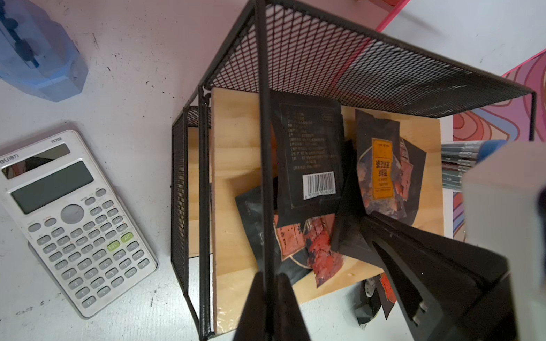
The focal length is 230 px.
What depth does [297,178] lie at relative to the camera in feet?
0.565

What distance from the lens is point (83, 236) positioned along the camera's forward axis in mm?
242

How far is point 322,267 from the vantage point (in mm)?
195

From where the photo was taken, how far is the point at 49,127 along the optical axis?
23.2 cm

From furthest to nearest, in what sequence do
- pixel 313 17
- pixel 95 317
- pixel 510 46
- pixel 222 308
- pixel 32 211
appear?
1. pixel 510 46
2. pixel 95 317
3. pixel 32 211
4. pixel 222 308
5. pixel 313 17

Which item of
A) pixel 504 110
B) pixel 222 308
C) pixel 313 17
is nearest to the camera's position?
pixel 313 17

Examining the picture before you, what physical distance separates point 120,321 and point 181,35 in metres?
0.331

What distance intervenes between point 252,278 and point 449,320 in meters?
0.114

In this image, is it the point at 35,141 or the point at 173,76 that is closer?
the point at 35,141

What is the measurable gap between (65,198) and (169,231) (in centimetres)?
11.2

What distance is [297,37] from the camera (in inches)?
4.18

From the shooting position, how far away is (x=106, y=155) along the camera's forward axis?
0.259 m

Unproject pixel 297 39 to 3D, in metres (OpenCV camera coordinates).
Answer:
(0.011, -0.059, 0.108)

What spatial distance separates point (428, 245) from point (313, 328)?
1.083 feet

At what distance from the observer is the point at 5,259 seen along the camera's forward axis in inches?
8.50

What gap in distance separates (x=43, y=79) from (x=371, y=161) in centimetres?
29.8

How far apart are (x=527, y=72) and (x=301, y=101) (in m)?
0.758

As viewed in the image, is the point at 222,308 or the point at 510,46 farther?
the point at 510,46

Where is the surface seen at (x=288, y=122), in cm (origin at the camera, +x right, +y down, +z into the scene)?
(1.1, -3.3, 17.0)

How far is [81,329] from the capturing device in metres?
0.249

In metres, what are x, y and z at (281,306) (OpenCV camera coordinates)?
(0.003, 0.040, 0.077)

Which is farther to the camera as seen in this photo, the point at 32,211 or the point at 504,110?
the point at 504,110

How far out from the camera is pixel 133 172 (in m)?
0.273
